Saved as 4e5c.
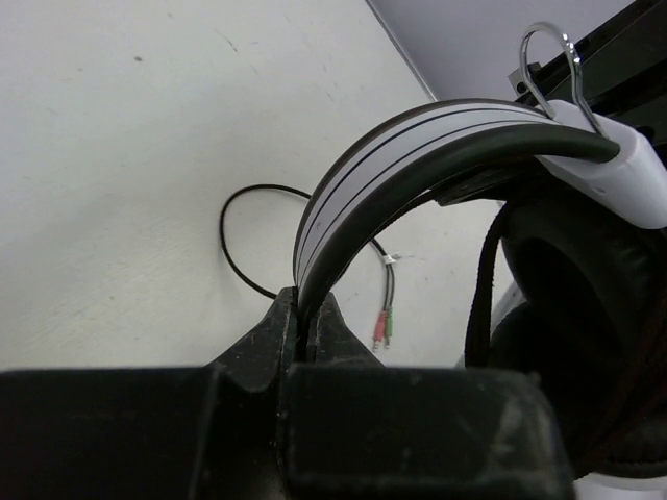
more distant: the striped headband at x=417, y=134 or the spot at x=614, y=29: the spot at x=614, y=29
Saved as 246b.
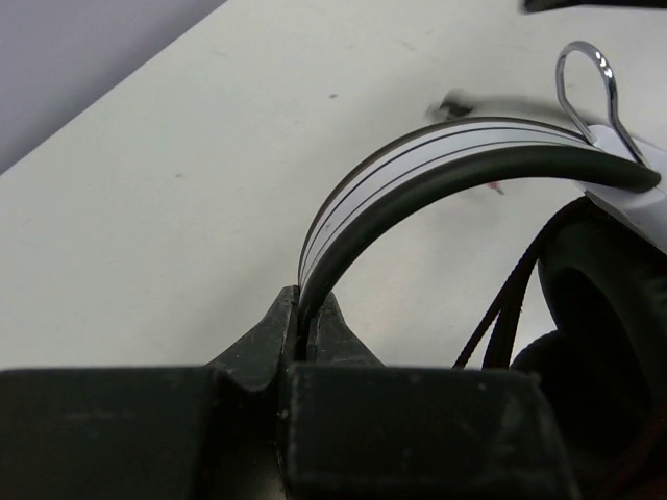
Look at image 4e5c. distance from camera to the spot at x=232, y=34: 0.468 m
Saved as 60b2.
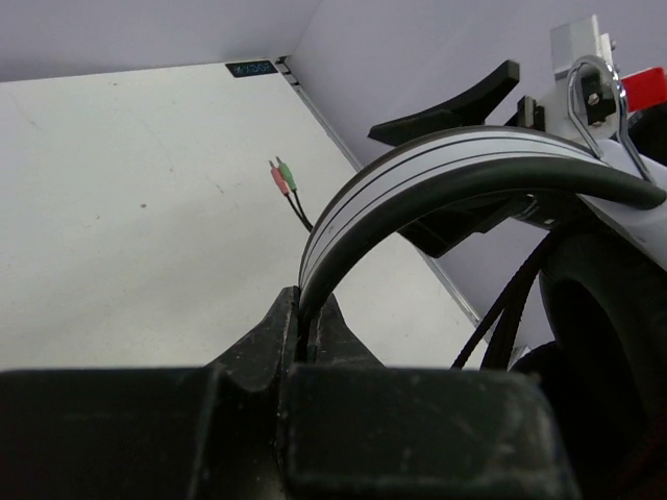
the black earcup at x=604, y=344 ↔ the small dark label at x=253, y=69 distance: 0.748 m
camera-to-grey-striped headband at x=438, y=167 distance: 0.103 m
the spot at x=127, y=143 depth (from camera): 0.546 m
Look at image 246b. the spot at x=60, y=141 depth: 0.508 m
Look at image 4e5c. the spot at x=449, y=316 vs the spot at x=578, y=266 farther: the spot at x=449, y=316
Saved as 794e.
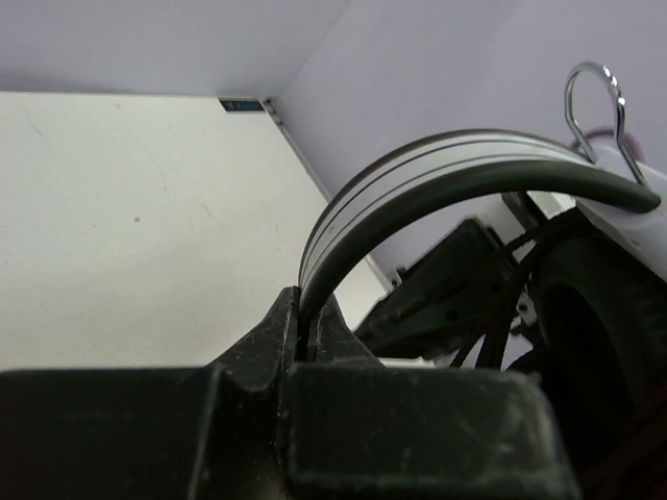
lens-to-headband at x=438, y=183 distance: 0.100 m
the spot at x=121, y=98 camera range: 0.629 m
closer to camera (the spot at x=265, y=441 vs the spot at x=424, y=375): the spot at x=424, y=375
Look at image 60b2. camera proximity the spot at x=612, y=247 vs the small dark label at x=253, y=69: the spot at x=612, y=247
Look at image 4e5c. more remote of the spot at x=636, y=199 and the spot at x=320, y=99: the spot at x=320, y=99
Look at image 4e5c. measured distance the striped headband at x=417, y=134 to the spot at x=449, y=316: 0.453 m
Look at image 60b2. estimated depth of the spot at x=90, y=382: 0.034 m
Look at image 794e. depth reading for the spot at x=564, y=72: 0.608 m
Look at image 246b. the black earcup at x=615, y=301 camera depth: 0.135 m
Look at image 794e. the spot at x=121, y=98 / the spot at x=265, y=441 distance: 0.699 m
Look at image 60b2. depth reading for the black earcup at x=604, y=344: 0.148 m
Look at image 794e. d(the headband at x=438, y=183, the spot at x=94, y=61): 0.625 m
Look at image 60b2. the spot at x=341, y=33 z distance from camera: 0.750 m
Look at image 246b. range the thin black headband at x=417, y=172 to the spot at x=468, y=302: 0.327 m
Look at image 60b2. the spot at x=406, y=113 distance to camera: 0.732 m
